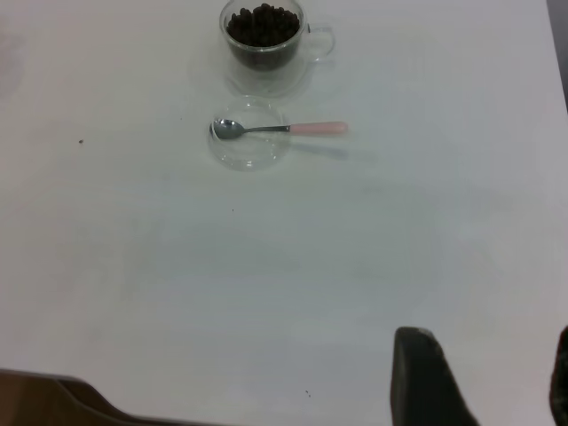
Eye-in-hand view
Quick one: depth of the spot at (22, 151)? 57.3 cm
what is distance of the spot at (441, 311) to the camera 47.7 cm
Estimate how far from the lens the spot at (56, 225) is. 53.0 cm
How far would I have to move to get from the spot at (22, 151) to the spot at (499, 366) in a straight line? 50.7 cm
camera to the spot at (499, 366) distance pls 45.3 cm
